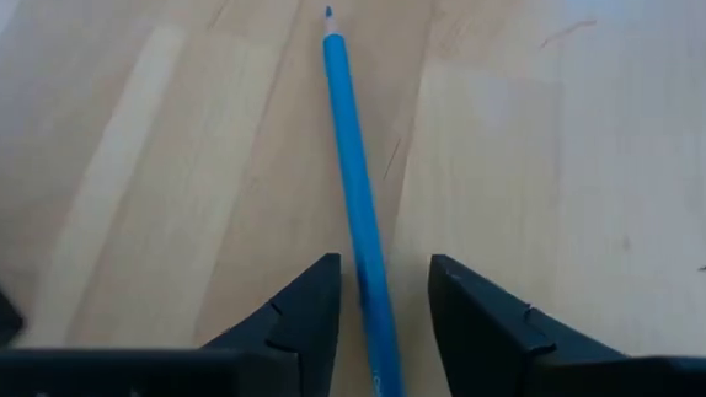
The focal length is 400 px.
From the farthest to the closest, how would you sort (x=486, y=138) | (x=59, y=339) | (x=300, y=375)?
1. (x=486, y=138)
2. (x=59, y=339)
3. (x=300, y=375)

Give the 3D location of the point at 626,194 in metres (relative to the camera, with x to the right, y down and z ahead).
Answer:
(0.083, -0.001, 0.120)

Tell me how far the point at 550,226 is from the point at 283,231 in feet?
0.253

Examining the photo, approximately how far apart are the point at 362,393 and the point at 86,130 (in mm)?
111

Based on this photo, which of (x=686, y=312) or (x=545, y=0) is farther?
(x=545, y=0)

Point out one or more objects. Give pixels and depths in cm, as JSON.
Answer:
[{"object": "blue pencil", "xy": [357, 213], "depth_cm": 10.7}]

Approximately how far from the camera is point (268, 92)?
12.7 cm

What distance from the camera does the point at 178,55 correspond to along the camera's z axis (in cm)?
13.0

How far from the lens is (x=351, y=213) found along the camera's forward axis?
0.108 meters

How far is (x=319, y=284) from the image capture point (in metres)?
0.083

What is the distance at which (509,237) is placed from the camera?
114mm

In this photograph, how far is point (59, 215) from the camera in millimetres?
112

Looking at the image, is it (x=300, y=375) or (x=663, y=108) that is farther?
(x=663, y=108)

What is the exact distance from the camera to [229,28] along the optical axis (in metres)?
0.135

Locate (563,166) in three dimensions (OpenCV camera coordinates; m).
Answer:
(0.065, -0.010, 0.122)

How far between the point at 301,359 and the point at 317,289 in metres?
0.021

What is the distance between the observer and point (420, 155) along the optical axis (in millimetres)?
121

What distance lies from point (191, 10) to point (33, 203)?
79 mm
